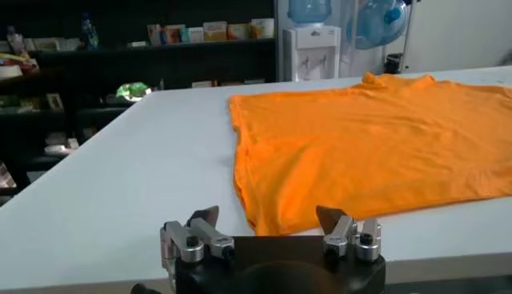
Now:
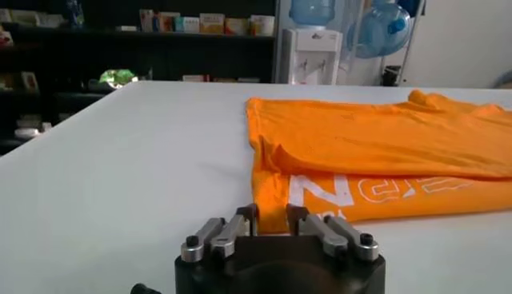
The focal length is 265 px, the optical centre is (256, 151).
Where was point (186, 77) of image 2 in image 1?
[196, 84]
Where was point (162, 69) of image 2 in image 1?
[171, 78]
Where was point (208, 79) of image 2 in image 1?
[216, 84]
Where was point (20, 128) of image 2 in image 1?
[49, 145]
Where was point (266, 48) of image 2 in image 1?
[268, 49]
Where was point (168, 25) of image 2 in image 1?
[174, 37]
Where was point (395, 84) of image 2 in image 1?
[398, 71]
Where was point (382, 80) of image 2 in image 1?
[385, 69]
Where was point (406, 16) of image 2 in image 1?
[402, 4]
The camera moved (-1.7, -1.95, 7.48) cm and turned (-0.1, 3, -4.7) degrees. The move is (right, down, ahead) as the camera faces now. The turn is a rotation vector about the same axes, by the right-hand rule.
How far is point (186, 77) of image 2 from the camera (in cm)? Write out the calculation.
In image 1: (196, 84)
Lens distortion: small
With the camera's turn undone = (196, 84) rotated by (0.1, -3, 4.7) degrees = (187, 77)
Parallax in x = 187 - 186 = 1 px, too small to triangulate
Depth by eye ≈ 175.1 cm
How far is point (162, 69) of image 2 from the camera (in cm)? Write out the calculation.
In image 1: (171, 78)
Lens distortion: small
With the camera's turn undone = (171, 78) rotated by (0.1, -3, 4.7) degrees = (162, 69)
Parallax in x = 162 - 162 = 0 px, too small to triangulate
Depth by eye ≈ 180.7 cm
